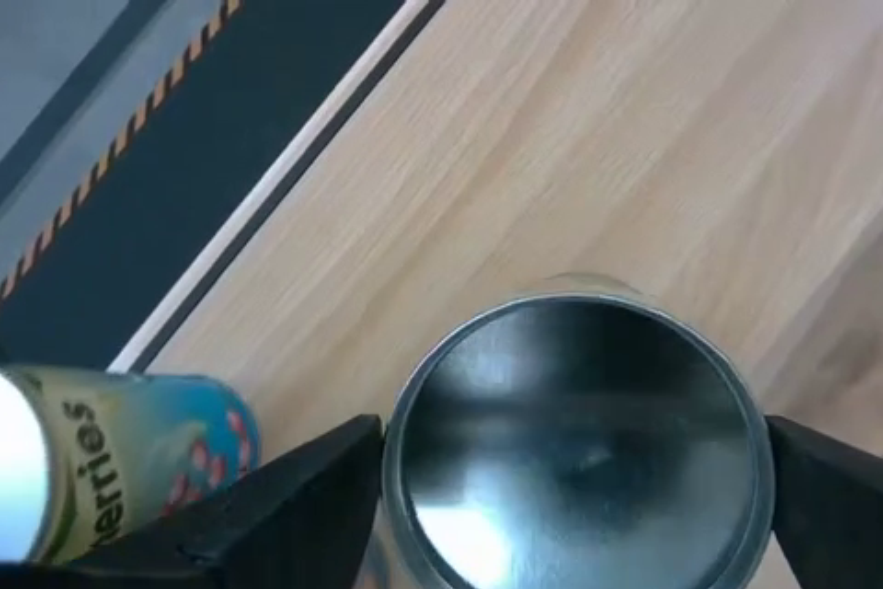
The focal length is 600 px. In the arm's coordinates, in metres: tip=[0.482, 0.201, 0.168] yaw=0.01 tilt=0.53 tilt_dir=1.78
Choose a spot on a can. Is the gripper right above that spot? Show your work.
Can: pixel (571, 468)
Going straight down, the gripper lands at: (571, 441)
Gap right in the picture ~ 0.000 m
Gap up in the picture ~ -0.005 m
Picture right, in the arm's axes = (cos(yaw), sin(yaw)) = (cos(0.01), sin(0.01)) = (1.000, 0.010)
Picture up, in the arm's axes = (-sin(yaw), cos(yaw)) = (-0.010, 1.000)
Move = gap right * picture right + gap up * picture up = 0.000 * (1.000, 0.010) + (-0.005) * (-0.010, 1.000) = (0.000, -0.005) m
Target = tip + move = (0.482, 0.201) + (0.000, -0.005) = (0.482, 0.196) m
Distance to move = sqrt(0.000**2 + (-0.005)**2) = 0.005 m
Lined up (within 0.02 m)? 0.005 < 0.02, so yes
